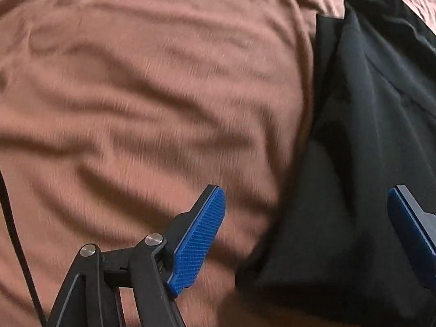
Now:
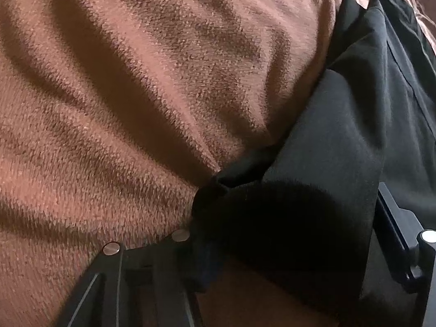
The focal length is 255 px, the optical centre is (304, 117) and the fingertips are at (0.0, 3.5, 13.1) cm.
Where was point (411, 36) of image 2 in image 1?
[399, 28]
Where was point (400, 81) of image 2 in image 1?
[391, 96]
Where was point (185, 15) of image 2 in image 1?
[181, 141]
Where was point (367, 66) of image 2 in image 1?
[342, 127]
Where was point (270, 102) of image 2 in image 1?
[276, 176]
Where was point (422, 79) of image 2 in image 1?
[423, 67]
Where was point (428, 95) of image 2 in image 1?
[433, 81]
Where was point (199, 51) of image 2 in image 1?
[205, 165]
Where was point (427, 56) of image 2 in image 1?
[424, 38]
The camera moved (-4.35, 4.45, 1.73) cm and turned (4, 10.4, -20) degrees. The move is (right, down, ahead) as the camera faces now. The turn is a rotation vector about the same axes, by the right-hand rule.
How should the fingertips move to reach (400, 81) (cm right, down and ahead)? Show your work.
Same point in image 1: (391, 96)
Lens distortion: small
Without the rotation = (391, 96) rotated by (-4, -10.4, 20) degrees = (342, 136)
Shift in x = 342 - 400 = -58 px
Pixels from centre = 342 - 304 = 38 px
Depth = (focal length × move right - pixels from centre × move ahead) / shift = (255 × (-4.35) - 38 × 1.73) / (-58) = (-1109.25 - 65.74) / (-58) = -1174.99 / (-58) = 20.3 cm
Right of the camera ≈ 8.1 cm
Down from the camera ≈ -3.1 cm
Offset = (right, down, depth) - fingertips = (8.1, -3.1, 20.3) - (0.0, 3.5, 13.1) = (8.1, -6.6, 7.2) cm
Would the fingertips close on that exact spot? no
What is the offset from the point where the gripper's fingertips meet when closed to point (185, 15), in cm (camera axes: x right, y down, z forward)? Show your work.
Same point in image 1: (181, 141)
Lens distortion: too large to triangulate
Depth ≈ 11.1 cm
Right of the camera ≈ -6.0 cm
Down from the camera ≈ -5.1 cm
Offset = (right, down, depth) - fingertips = (-6.0, -5.1, 11.1) - (0.0, 3.5, 13.1) = (-6.0, -8.6, -2.0) cm
Would the fingertips close on that exact spot? no
